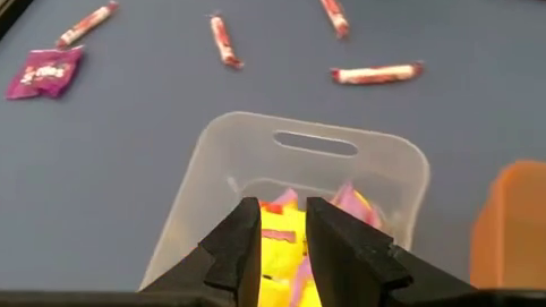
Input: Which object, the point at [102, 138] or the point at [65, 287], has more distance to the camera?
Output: point at [102, 138]
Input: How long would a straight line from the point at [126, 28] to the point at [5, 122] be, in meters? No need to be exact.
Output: 0.17
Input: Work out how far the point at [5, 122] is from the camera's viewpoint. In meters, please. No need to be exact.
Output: 0.38
